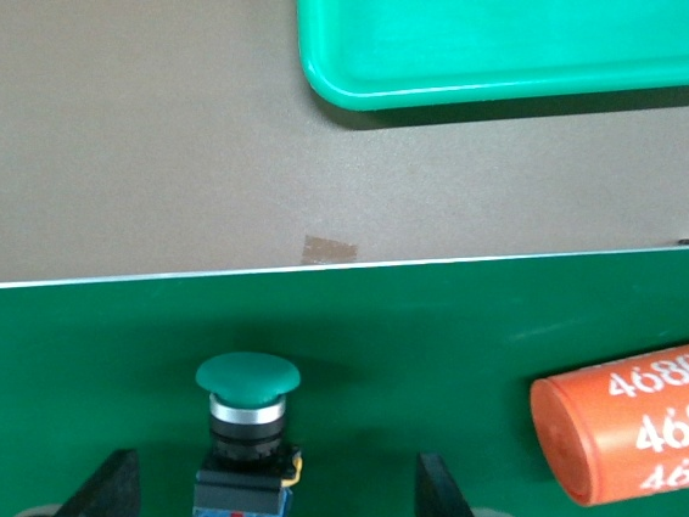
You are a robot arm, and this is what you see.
Input: If we keep only the pixel columns to the right of the orange cylinder @ (616, 425)'s center, is the green-capped button @ (245, 380)'s center kept?
Output: no
Input: Exchanging the green-capped button @ (245, 380) with the orange cylinder @ (616, 425), does the orange cylinder @ (616, 425) travel toward the image's right or left side?
Output: left
